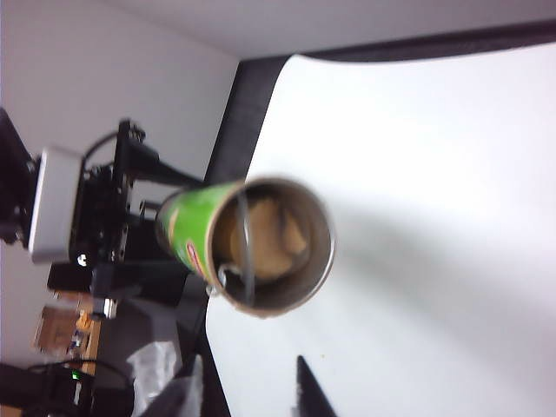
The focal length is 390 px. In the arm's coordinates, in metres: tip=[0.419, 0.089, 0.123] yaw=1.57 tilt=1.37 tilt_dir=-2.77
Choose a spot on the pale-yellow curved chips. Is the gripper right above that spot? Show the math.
Pale-yellow curved chips: at (271, 239)
Going straight down, the gripper lands: right of the picture
Gap right in the picture ≈ -0.070 m
Gap up in the picture ≈ 0.081 m
Picture right, in the arm's axes = (cos(yaw), sin(yaw)) = (cos(1.57), sin(1.57)) = (0.001, 1.000)
Picture up, in the arm's axes = (-sin(yaw), cos(yaw)) = (-1.000, 0.001)
Move = gap right * picture right + gap up * picture up = -0.070 * (0.001, 1.000) + 0.081 * (-1.000, 0.001) = (-0.081, -0.070) m
Goal = tip + move = (0.419, 0.089) + (-0.081, -0.070) = (0.338, 0.019) m
Distance to move = sqrt((-0.081)^2 + (-0.070)^2) = 0.107 m
Lined up (within 0.02 m)? 0.107 >= 0.02, so no
